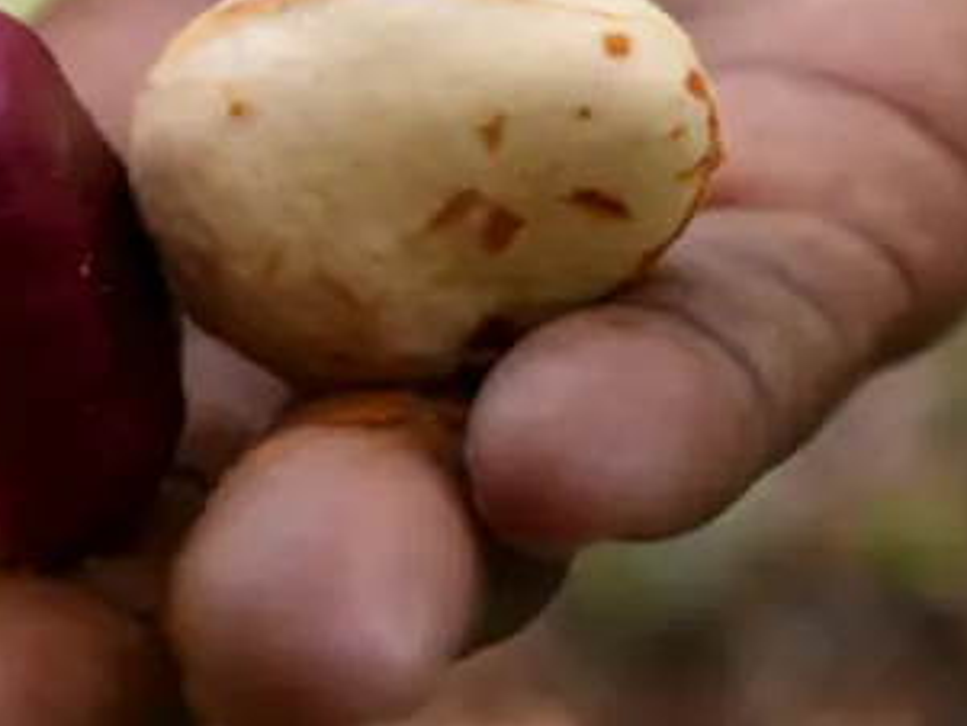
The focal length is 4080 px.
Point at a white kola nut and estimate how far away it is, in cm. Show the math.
Position in the image: (416, 152)
Opposite edges: (146, 210), (711, 94)
Apparent span = √((711 − 146)² + (210 − 94)²) = 577 px
True span ≈ 4.1 cm
Depth = focal length × true span / apparent span = 4080 × 4.1 / 577 = 29.0 cm
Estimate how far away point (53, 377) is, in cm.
27.7
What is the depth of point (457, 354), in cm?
29.1
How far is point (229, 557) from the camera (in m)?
0.25
